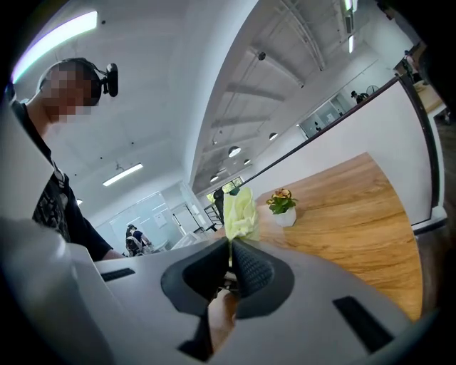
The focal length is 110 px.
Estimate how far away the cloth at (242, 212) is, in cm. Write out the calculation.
Actual span ≈ 3.6 cm
Endpoints: (223, 214), (255, 212)
Span in the image = √((255 − 223)² + (214 − 212)²) = 32 px
Depth = focal length × actual span / span in the image = 110 × 3.6 / 32 = 12.4 cm
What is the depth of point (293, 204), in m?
0.342
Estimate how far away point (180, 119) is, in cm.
225.8
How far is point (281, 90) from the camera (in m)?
3.333
